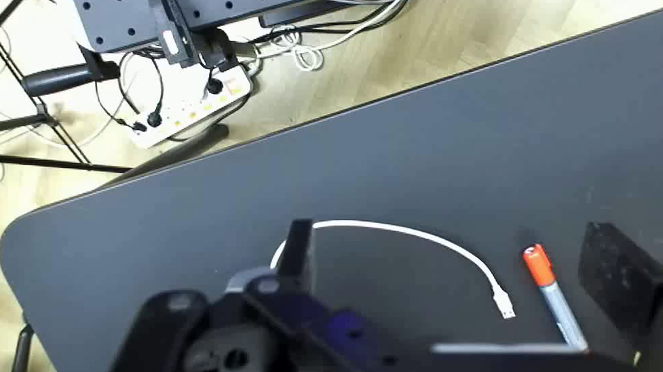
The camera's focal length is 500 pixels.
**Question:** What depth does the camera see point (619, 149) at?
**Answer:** 45.9 cm.

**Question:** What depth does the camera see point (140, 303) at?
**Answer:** 53.2 cm.

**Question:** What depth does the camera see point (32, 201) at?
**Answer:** 176.3 cm.

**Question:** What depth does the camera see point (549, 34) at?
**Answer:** 142.2 cm.

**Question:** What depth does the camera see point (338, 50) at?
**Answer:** 147.8 cm.

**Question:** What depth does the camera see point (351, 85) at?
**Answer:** 150.2 cm.

